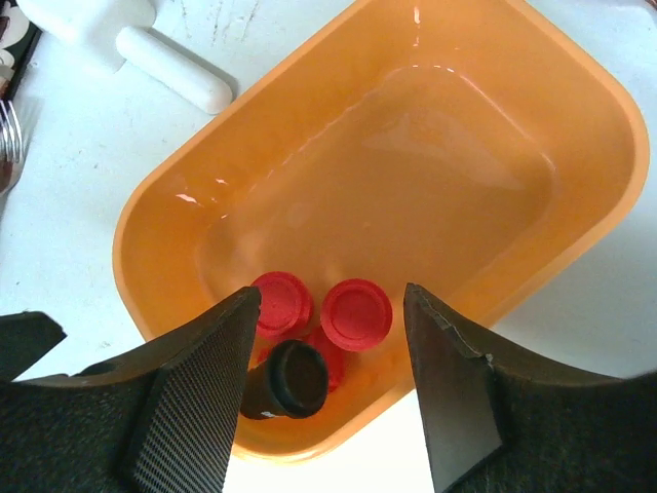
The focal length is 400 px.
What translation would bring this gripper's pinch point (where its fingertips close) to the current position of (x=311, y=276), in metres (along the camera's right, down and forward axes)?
(-0.007, -0.001, 0.102)

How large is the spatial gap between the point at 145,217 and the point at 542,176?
0.23 metres

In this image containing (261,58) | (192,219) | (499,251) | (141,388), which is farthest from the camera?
(261,58)

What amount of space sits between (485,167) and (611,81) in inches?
2.99

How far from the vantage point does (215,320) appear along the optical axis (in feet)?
0.35

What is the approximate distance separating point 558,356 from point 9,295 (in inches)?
14.62

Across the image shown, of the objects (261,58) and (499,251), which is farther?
(261,58)

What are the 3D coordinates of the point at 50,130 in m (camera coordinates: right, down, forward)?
(-0.220, -0.092, 0.312)

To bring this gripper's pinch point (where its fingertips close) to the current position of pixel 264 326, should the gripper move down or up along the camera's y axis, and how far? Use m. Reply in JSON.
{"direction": "down", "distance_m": 0.022}

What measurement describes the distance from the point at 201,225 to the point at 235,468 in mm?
152

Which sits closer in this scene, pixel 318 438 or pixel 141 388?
pixel 141 388

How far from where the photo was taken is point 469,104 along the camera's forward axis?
24.6cm

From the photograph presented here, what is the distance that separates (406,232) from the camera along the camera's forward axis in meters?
0.24

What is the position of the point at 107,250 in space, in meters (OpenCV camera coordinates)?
(-0.159, 0.001, 0.285)

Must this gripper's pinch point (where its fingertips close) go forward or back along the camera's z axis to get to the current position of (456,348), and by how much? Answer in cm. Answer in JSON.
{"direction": "back", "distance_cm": 6.2}

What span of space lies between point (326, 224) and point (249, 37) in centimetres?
15.4

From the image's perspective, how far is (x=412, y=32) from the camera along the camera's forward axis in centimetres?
23.3

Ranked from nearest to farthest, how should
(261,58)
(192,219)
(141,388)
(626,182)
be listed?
(141,388)
(626,182)
(192,219)
(261,58)

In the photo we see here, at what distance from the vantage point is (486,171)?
239 mm

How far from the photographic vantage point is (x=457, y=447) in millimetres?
86

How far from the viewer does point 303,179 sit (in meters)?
0.26

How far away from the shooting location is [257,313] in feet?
0.50

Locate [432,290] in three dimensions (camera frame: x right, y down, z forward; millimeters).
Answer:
(59, 24, 235)

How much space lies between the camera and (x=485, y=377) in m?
0.07

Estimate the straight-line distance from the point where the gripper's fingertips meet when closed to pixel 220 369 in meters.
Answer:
0.05

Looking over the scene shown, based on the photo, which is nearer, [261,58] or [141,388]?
[141,388]

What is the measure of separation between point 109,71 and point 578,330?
0.37m
